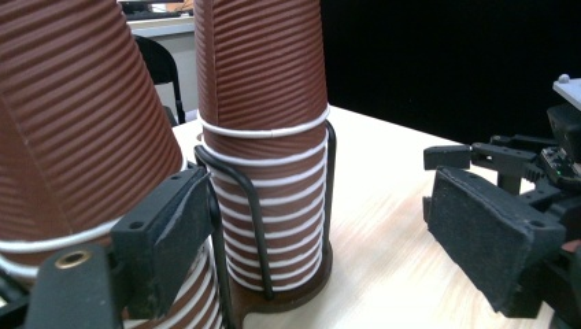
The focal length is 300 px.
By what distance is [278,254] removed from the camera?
216 millimetres

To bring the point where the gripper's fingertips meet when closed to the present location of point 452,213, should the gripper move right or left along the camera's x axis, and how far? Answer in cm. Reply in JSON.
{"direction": "right", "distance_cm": 3.8}

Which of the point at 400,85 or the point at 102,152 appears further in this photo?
the point at 400,85

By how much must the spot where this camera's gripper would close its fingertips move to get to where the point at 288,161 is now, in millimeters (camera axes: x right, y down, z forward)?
(-11, -10, 66)

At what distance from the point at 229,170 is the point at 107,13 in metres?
0.095

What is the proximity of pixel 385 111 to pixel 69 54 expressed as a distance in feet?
3.691

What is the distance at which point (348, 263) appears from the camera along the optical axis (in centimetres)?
27.5

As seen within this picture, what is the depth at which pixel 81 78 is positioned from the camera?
0.100 meters

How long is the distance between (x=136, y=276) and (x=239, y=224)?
13.8 centimetres

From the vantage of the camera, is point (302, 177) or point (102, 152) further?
point (302, 177)

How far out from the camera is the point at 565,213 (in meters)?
0.187

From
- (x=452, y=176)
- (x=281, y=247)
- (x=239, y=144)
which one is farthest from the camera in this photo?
(x=281, y=247)

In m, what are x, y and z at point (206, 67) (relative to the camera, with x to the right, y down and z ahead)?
(-0.048, -0.055, 0.167)

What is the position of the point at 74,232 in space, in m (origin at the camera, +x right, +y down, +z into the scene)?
(-0.080, 0.025, 0.110)

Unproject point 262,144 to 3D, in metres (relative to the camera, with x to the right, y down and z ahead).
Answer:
(-0.017, -0.012, 0.174)

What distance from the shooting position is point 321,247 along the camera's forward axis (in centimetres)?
25.9

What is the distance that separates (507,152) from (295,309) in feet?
0.721

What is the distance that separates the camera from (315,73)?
17.7 centimetres

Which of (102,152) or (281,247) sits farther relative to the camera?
(281,247)

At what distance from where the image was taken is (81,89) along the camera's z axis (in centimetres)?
10.0

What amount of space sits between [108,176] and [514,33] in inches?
40.46

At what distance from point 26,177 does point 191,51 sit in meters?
1.714

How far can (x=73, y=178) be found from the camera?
0.105 m

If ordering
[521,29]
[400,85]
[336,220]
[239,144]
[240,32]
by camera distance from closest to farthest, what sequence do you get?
[240,32], [239,144], [336,220], [521,29], [400,85]

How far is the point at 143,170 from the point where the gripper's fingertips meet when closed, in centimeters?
7.1

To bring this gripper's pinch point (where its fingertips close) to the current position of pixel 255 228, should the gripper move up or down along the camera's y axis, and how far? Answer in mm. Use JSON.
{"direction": "down", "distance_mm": 33}

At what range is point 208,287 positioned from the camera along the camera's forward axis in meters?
0.179
